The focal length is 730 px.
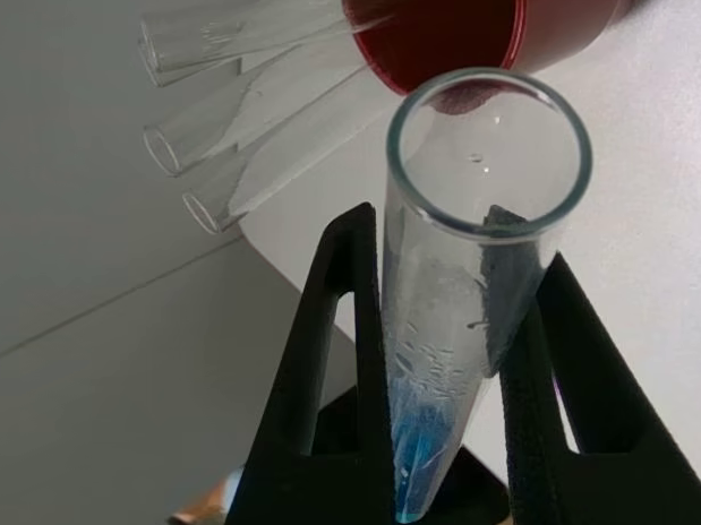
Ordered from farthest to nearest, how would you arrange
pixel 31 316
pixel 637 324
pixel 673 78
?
pixel 31 316
pixel 637 324
pixel 673 78

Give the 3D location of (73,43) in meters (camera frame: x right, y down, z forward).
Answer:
(-0.154, -0.122, 0.409)

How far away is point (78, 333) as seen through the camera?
0.568 meters

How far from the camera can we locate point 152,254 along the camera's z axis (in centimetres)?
57.0

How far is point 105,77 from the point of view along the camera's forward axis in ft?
1.435

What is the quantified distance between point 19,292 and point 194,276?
0.157 m

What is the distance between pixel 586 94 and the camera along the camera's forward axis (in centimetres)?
31.3

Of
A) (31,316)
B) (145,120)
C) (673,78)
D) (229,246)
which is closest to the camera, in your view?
(673,78)

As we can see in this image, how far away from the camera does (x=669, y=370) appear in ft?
1.120

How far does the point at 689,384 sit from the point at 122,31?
1.176ft

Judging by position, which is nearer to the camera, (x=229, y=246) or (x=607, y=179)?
(x=607, y=179)

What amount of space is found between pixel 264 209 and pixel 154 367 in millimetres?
206

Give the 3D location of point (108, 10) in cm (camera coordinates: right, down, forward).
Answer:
(-13.5, -14.1, 41.0)

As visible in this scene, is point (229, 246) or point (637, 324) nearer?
point (637, 324)

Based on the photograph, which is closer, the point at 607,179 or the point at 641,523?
the point at 641,523

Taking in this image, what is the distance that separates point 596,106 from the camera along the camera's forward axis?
31.2 centimetres

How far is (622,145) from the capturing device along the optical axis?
1.019ft

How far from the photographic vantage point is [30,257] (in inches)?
19.12

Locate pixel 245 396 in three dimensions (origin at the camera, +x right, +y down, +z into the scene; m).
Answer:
(-0.118, 0.151, 0.833)

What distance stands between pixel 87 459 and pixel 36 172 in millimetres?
345

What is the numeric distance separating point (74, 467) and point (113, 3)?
1.471ft

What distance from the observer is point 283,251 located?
57.0cm

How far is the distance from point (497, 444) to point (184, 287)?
300 mm
